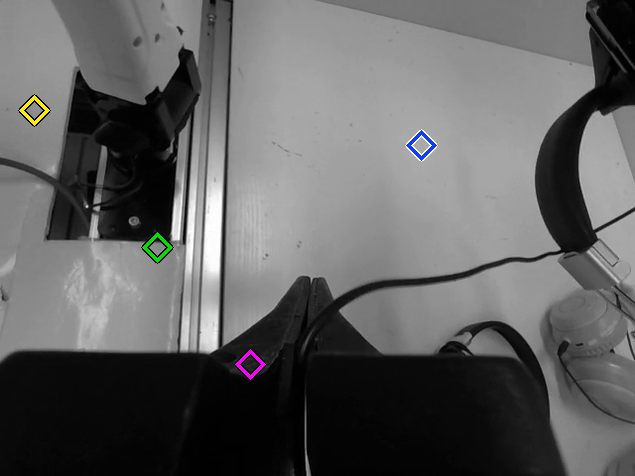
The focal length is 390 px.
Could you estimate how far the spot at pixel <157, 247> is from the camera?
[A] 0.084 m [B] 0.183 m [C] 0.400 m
[C]
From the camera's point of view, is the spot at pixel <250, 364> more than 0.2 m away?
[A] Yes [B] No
[B]
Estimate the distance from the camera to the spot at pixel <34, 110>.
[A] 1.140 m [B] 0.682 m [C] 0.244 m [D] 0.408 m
[D]
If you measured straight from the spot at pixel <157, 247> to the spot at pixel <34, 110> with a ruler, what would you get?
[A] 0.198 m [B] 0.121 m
[A]
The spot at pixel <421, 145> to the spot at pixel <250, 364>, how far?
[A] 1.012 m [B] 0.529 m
[B]
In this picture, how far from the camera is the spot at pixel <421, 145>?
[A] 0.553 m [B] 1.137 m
[A]
